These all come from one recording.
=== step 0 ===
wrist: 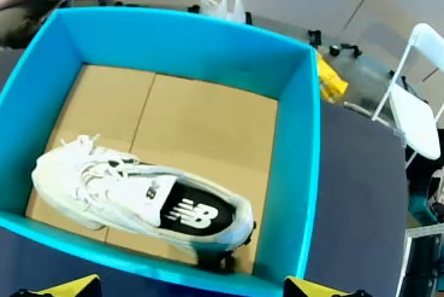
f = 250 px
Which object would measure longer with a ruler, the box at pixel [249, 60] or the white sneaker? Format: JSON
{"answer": "box"}

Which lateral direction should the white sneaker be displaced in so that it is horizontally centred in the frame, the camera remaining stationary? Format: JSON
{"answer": "right"}

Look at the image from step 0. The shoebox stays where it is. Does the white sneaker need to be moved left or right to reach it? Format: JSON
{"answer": "right"}

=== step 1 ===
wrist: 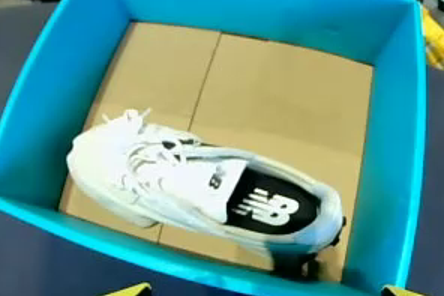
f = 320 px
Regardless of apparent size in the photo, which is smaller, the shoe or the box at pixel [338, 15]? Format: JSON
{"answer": "shoe"}

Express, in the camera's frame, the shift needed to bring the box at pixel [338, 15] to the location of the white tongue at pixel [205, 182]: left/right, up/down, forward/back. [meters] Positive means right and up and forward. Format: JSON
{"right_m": -0.129, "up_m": -0.188, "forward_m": -0.080}

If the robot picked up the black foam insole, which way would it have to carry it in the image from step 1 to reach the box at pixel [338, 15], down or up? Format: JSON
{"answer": "up"}

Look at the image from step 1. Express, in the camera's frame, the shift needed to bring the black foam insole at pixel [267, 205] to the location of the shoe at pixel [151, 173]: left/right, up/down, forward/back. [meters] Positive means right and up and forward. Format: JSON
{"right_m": -0.101, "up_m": 0.030, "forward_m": -0.046}

